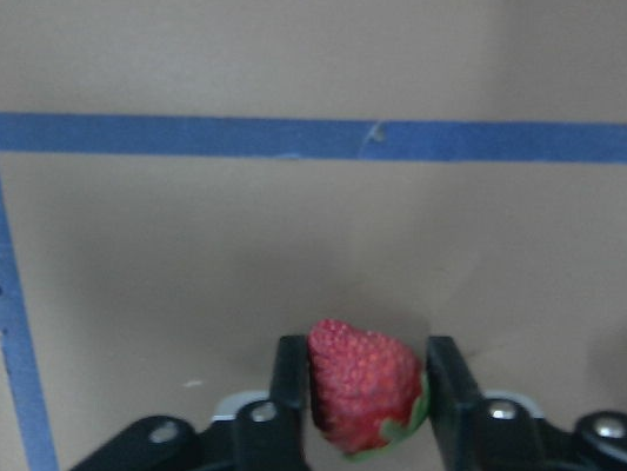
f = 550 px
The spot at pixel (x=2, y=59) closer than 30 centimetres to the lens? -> Yes.
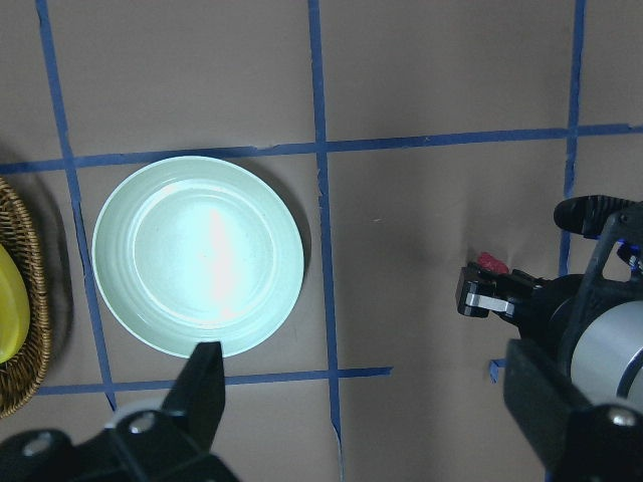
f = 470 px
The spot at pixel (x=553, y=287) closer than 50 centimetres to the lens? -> Yes.
